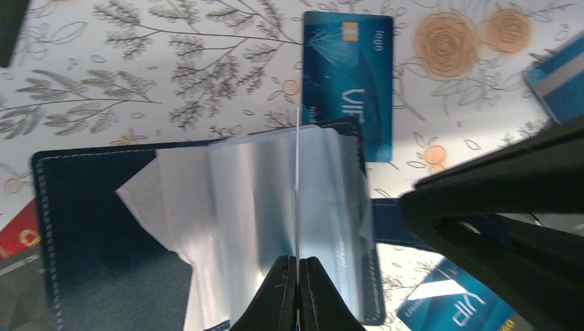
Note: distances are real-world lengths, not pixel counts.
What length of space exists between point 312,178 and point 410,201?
0.143 feet

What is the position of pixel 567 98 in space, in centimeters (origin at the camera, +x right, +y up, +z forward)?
(16.4, 3.9, 17.7)

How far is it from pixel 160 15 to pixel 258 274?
0.148m

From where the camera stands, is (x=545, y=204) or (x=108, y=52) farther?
(x=108, y=52)

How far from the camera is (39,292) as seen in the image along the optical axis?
157 millimetres

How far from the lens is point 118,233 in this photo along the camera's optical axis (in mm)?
132

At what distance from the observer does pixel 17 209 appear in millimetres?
159

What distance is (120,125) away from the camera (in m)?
0.162

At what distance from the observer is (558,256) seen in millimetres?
86

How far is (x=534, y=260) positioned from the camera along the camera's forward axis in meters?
0.089

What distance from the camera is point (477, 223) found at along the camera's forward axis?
0.324ft

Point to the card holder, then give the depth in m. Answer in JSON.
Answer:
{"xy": [96, 235], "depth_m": 0.130}

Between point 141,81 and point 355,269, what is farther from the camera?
point 141,81

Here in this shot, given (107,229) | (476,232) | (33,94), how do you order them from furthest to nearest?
(33,94)
(107,229)
(476,232)

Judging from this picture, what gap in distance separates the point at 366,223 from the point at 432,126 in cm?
7.8

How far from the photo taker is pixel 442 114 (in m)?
0.176

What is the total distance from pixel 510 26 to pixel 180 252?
0.226 meters

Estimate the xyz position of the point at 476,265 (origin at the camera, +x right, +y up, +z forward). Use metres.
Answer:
(0.057, -0.031, 0.092)
